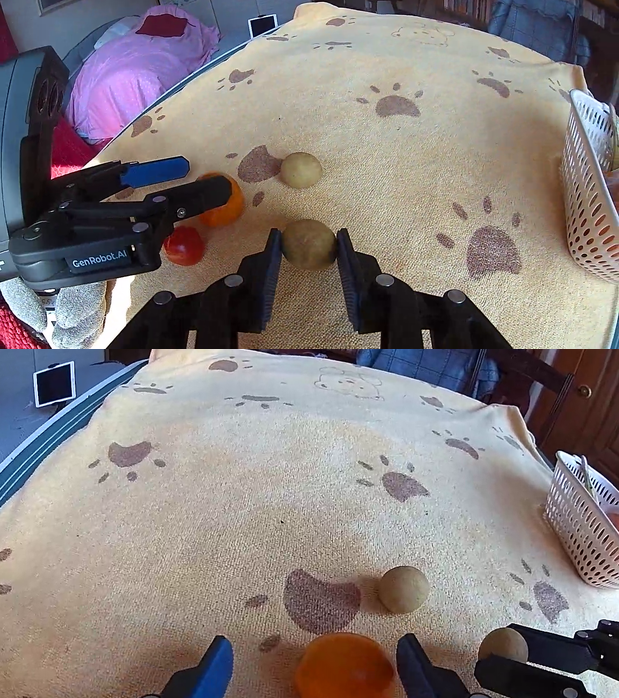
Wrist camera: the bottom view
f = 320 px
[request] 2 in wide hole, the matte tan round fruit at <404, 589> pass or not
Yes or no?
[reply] Yes.
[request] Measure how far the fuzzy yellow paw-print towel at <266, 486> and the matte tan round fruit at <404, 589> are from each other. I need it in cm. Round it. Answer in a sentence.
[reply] The matte tan round fruit at <404, 589> lies at a distance from the fuzzy yellow paw-print towel at <266, 486> of about 12 cm.
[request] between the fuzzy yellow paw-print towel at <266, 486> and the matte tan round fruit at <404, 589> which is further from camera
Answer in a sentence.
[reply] In terms of distance to the camera, between the fuzzy yellow paw-print towel at <266, 486> and the matte tan round fruit at <404, 589> the larger belongs to the fuzzy yellow paw-print towel.
